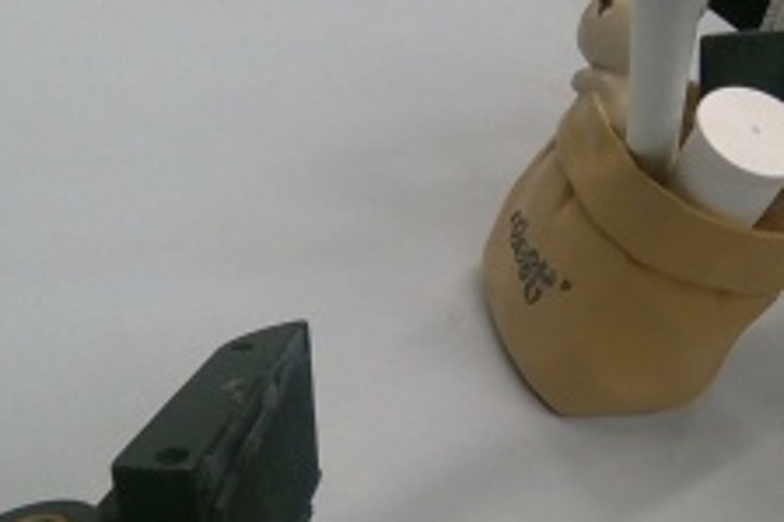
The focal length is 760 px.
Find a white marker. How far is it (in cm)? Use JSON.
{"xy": [652, 106], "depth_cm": 16.3}
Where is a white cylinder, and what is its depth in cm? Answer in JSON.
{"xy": [750, 145], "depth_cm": 16.3}
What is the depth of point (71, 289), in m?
0.196
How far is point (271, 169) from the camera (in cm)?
25.9
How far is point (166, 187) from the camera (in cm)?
23.5
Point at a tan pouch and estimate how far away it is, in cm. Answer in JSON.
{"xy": [631, 282], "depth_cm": 18.9}
